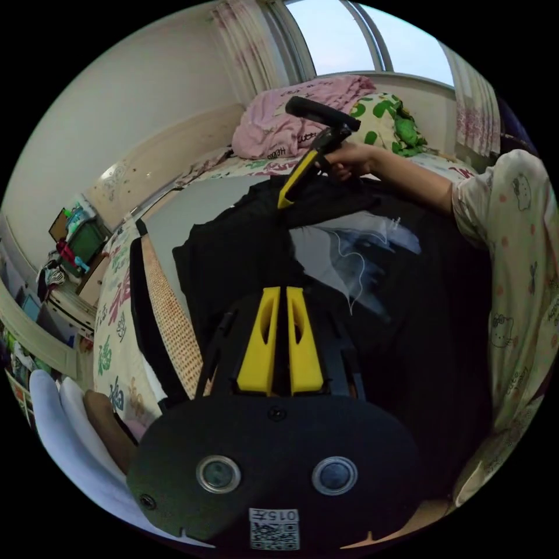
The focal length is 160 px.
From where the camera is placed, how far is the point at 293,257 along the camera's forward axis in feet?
1.098

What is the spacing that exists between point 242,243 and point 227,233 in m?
0.083

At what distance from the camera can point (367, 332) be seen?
0.708 feet

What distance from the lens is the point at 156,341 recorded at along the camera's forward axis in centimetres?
29.7

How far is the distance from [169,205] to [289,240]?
1.270 m

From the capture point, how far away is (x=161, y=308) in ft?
1.167

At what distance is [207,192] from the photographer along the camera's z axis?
0.834 metres

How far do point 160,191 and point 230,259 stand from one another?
94.26 inches

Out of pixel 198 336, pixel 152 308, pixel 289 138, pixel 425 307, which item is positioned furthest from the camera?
pixel 289 138

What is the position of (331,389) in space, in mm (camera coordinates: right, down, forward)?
(20, 43, 57)

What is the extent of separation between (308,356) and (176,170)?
2811 millimetres

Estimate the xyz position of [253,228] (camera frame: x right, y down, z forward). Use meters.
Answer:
(-0.077, -0.151, 0.416)

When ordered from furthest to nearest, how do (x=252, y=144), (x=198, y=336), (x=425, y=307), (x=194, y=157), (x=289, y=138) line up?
1. (x=194, y=157)
2. (x=252, y=144)
3. (x=289, y=138)
4. (x=198, y=336)
5. (x=425, y=307)

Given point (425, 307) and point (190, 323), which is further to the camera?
point (190, 323)

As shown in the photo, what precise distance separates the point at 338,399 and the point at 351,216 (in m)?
0.404

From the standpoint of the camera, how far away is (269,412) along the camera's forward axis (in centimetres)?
4.6

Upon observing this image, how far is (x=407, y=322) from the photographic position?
0.654 ft

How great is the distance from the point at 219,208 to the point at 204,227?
0.555 feet

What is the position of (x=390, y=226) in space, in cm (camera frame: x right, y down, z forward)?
(25.0, -13.4, 31.2)

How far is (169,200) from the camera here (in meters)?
1.183

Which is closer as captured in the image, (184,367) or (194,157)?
(184,367)

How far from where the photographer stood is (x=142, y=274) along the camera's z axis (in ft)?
1.592

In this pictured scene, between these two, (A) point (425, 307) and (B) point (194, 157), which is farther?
(B) point (194, 157)
